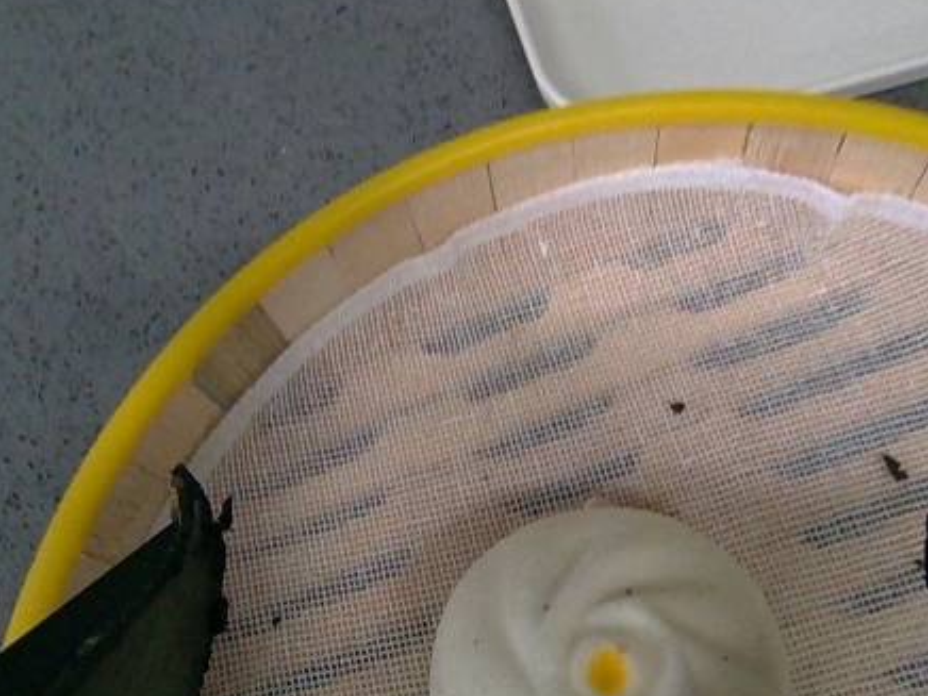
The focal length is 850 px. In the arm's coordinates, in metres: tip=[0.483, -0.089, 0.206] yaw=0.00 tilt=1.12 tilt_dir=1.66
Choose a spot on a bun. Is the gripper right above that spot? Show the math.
Bun: pixel (611, 694)
Where the gripper would land: (587, 594)
Gap right in the picture ≈ 0.003 m
Gap up in the picture ≈ -0.015 m
Picture right, in the arm's axes = (cos(yaw), sin(yaw)) = (cos(0.00), sin(0.00)) = (1.000, 0.000)
Picture up, in the arm's axes = (-sin(yaw), cos(yaw)) = (0.000, 1.000)
Move = gap right × picture right + gap up × picture up = 0.003 × (1.000, 0.000) + (-0.015) × (0.000, 1.000) = (0.003, -0.015) m
New position = tip + move = (0.483, -0.089) + (0.003, -0.015) = (0.486, -0.104) m
Length of the move = √(0.003² + (-0.015)²) = 0.015 m
Lined up (within 0.02 m)? 0.015 < 0.02, so yes
